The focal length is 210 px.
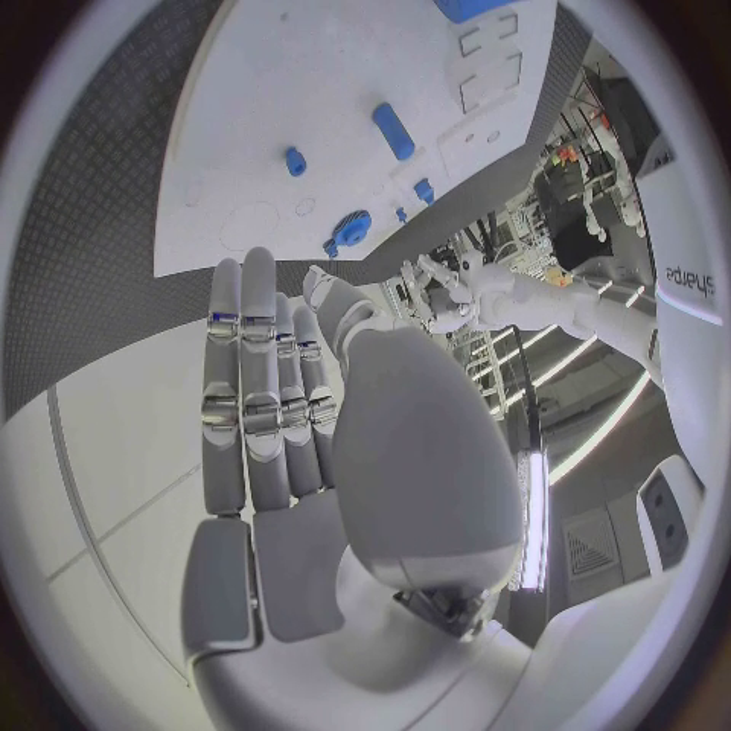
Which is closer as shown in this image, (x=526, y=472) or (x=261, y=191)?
(x=261, y=191)

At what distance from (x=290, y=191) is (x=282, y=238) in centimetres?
7.0

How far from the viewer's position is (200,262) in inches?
6.51

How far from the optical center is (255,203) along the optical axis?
0.148m

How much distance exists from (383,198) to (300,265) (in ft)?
0.518

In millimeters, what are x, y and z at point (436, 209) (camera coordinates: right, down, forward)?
(159, -256, 359)

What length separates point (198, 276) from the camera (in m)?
0.182

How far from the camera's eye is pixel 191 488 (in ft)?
2.102

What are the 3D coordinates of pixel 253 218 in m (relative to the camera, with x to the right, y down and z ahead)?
(-0.101, -0.113, 0.164)

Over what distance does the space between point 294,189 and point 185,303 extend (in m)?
0.183

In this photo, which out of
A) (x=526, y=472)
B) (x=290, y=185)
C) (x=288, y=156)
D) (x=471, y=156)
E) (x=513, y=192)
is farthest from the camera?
(x=526, y=472)

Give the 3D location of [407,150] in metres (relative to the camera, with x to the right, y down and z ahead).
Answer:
(0.035, -0.123, 0.113)

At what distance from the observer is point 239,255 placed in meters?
0.199

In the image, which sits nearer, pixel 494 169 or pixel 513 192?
pixel 494 169

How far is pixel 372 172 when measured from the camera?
0.614 ft

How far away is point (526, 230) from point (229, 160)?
3.245 m

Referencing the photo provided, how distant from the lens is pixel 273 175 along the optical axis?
0.132m

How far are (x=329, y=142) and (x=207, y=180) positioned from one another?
9.6 cm

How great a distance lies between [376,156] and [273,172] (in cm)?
10.4

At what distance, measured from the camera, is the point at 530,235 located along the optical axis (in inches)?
76.91

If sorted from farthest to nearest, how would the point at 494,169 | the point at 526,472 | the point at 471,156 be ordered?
the point at 526,472 → the point at 494,169 → the point at 471,156

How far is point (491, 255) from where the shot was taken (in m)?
0.655

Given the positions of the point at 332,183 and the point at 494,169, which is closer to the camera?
the point at 332,183
